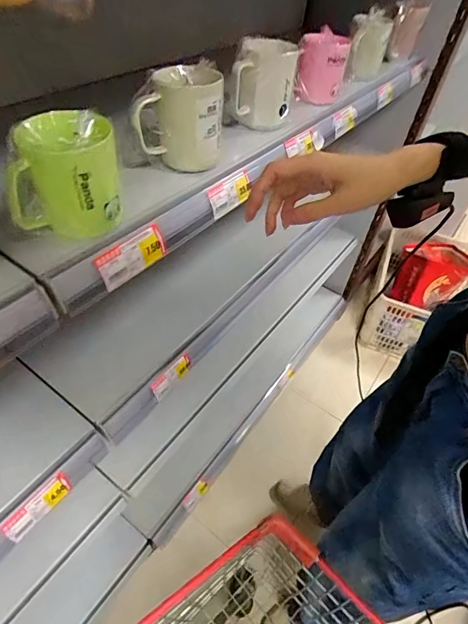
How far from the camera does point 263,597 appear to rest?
2.338 feet

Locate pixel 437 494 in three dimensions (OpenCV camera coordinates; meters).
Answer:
(0.253, 0.227, 0.477)

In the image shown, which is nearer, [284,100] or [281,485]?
[284,100]

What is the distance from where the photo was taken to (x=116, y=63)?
679 mm

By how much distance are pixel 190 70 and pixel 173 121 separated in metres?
0.080

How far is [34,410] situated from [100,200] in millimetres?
423

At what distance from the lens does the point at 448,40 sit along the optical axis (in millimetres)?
1038

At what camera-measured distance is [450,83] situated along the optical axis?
4.288ft

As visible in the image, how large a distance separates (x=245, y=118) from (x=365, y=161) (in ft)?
1.033

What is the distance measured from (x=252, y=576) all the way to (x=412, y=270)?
137.5 centimetres

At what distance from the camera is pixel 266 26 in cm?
100.8

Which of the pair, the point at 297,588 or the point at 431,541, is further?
the point at 297,588

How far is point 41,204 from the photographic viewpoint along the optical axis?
36.4 cm

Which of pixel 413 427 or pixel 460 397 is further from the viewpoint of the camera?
pixel 413 427

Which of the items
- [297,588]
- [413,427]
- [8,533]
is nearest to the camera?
[8,533]

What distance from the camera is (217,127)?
1.581 feet

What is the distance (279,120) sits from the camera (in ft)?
2.048

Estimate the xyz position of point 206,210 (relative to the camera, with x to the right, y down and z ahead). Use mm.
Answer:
(-36, -132, 500)

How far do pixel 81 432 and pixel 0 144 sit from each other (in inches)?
19.93

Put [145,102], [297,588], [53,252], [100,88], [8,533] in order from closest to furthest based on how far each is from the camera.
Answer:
[53,252] → [145,102] → [8,533] → [297,588] → [100,88]

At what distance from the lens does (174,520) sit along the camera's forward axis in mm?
1055

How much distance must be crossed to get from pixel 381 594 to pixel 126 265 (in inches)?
27.38

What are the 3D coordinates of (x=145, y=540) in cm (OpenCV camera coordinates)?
(-22.7, 58.6, 98.4)
